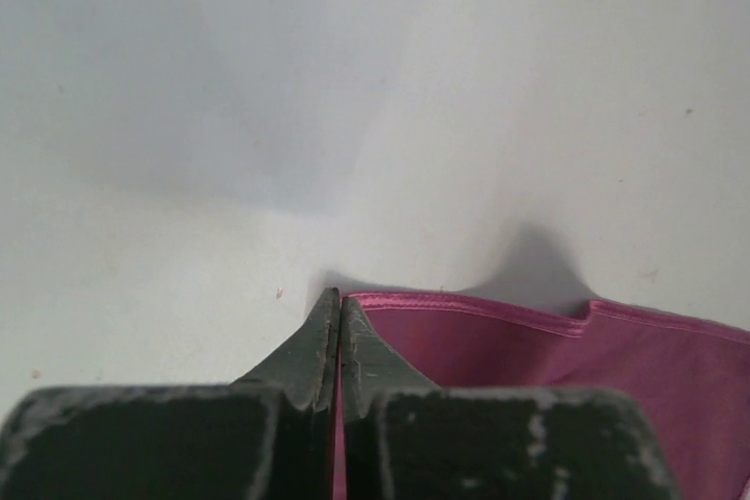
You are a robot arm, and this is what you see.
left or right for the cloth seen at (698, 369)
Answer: right
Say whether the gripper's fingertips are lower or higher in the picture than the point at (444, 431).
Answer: higher
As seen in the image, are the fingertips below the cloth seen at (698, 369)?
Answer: no
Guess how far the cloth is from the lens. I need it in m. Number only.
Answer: 0.300
